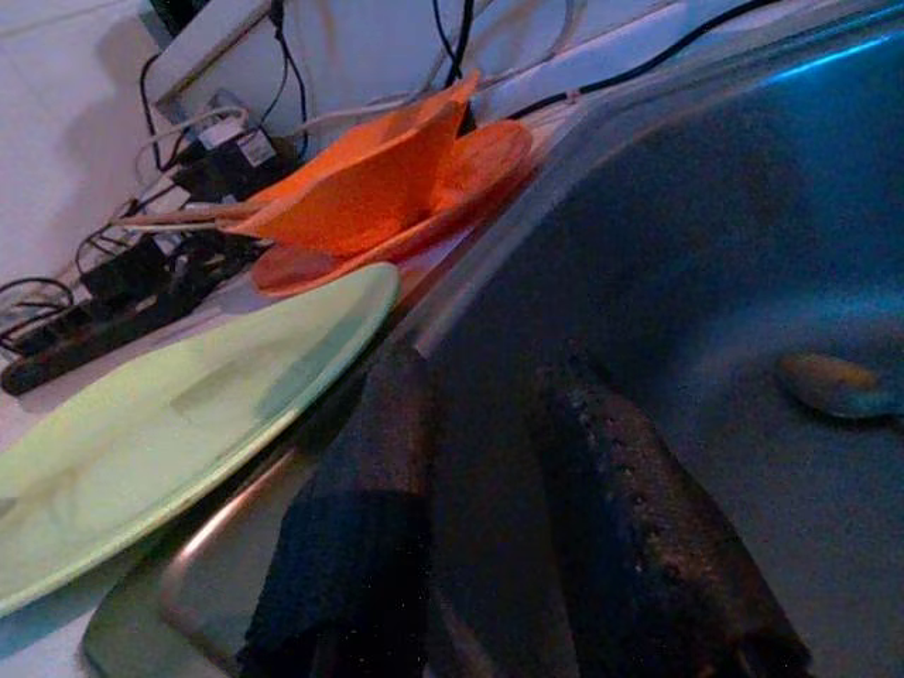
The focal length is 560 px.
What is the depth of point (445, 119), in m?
0.337
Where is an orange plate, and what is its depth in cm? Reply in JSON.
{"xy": [485, 170], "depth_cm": 38.1}
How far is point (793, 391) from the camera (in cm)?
35.8
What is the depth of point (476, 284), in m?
0.274
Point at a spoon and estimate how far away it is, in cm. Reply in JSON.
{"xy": [836, 387], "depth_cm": 33.8}
